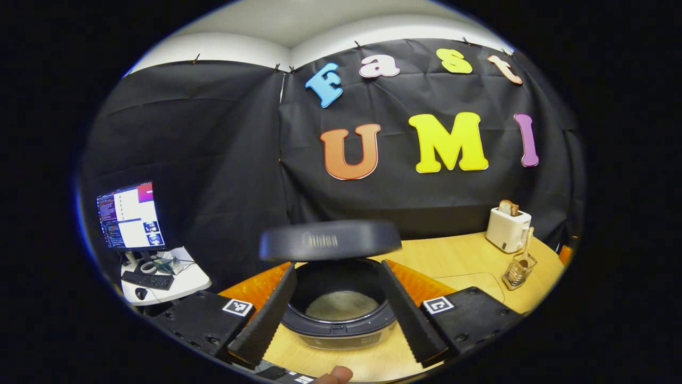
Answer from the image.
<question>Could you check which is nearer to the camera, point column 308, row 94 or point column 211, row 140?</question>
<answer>Point column 211, row 140</answer>
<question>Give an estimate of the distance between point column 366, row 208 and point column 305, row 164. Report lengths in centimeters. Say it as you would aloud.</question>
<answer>Forty-four centimetres</answer>
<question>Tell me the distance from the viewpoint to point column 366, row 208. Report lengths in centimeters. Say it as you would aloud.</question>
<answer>Eighty-two centimetres</answer>
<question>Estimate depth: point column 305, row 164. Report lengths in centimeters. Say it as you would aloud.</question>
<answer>Ninety-three centimetres</answer>
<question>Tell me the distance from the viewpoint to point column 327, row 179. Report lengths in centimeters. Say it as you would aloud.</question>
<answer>Eighty-nine centimetres</answer>
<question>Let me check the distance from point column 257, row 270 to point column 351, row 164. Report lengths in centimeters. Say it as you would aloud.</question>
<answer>Eighty-eight centimetres</answer>
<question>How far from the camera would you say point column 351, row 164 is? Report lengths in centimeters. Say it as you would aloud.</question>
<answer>Eighty-four centimetres</answer>
